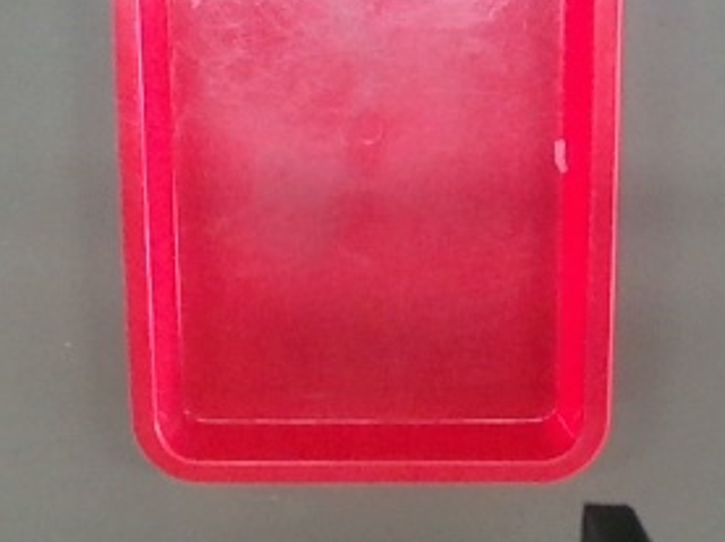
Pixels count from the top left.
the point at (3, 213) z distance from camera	22.8 inches.
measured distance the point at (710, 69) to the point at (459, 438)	9.9 inches.
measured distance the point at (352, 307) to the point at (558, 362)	4.8 inches.
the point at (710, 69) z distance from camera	21.7 inches.
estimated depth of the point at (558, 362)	23.3 inches.
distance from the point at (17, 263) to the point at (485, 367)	10.9 inches.
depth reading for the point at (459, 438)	23.5 inches.
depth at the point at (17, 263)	23.1 inches.
